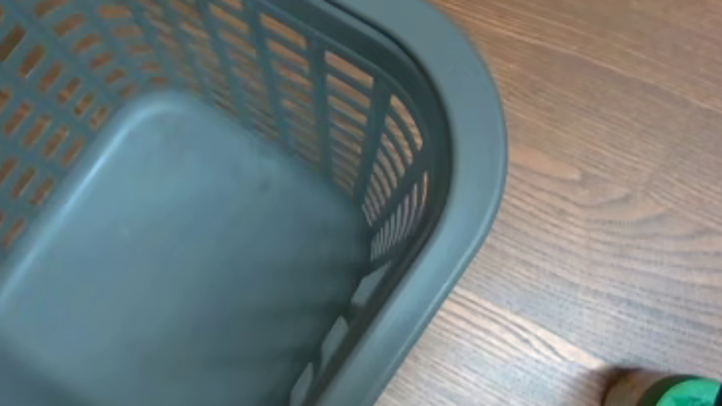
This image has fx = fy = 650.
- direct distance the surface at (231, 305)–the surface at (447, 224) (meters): 0.289
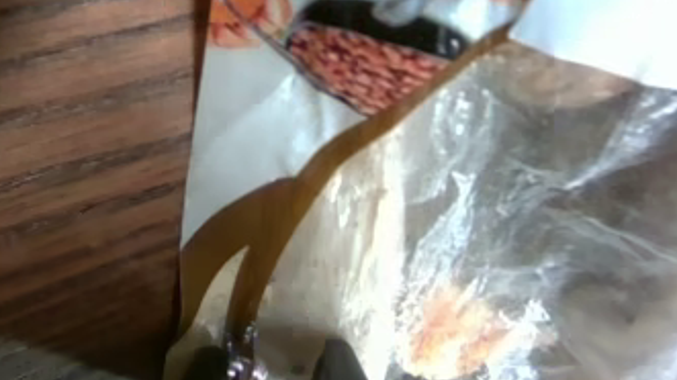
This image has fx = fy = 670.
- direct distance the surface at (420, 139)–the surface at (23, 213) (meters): 0.047
